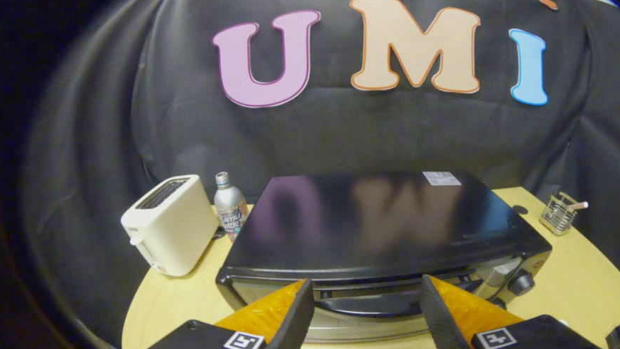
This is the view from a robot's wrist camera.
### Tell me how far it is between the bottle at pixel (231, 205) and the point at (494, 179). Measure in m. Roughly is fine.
approx 0.76 m

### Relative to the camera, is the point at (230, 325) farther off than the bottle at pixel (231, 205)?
Nope

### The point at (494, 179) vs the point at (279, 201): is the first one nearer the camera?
Nope

